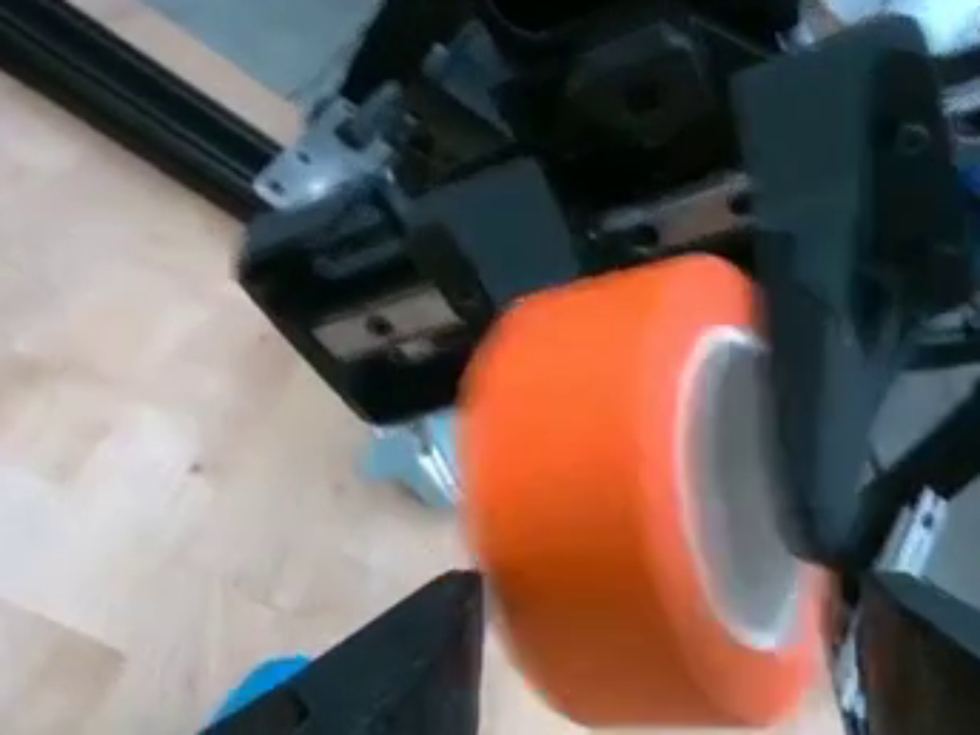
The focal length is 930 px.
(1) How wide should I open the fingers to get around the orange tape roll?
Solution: 39 mm
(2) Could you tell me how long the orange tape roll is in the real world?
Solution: 56 mm
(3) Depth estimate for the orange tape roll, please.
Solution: 100 mm
